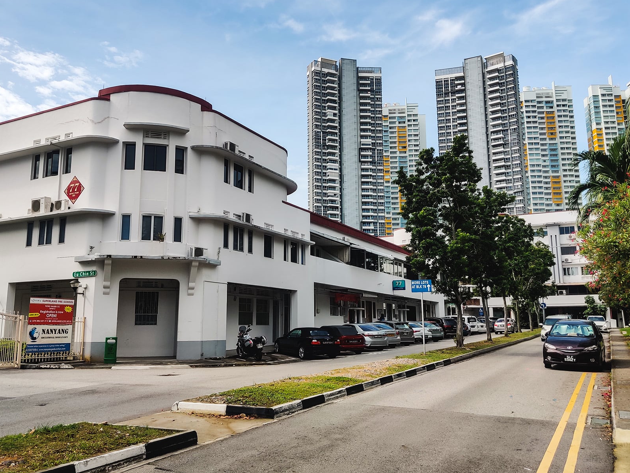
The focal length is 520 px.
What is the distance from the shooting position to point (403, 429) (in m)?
8.08

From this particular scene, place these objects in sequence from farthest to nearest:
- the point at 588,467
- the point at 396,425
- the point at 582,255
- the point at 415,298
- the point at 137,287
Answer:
the point at 415,298 → the point at 137,287 → the point at 582,255 → the point at 396,425 → the point at 588,467

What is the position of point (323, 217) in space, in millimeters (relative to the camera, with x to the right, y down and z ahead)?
(510, -1274, 34338)

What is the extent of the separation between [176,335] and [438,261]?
13143mm

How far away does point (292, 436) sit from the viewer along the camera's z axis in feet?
25.0

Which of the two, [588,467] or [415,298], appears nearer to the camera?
[588,467]

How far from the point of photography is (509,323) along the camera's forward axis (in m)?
65.5

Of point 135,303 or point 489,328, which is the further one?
point 489,328

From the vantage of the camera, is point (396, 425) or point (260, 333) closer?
point (396, 425)

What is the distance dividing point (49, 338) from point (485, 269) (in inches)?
820

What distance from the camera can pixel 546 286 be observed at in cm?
5210

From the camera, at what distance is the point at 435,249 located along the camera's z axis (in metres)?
25.5

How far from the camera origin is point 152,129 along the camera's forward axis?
2339 cm

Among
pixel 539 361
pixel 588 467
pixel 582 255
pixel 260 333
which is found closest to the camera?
pixel 588 467

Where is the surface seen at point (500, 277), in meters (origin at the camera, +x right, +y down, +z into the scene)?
(10.01, 2.18, 28.86)

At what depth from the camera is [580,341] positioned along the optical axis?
54.8ft

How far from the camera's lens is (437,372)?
55.5 ft

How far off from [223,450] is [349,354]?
20.8 m

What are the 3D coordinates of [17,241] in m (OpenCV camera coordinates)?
(-14.36, 0.25, 24.77)

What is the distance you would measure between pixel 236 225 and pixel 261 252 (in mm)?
2734

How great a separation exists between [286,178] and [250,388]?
19339mm

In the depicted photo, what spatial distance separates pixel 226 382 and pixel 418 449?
8.28m

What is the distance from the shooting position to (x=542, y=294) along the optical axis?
163 ft
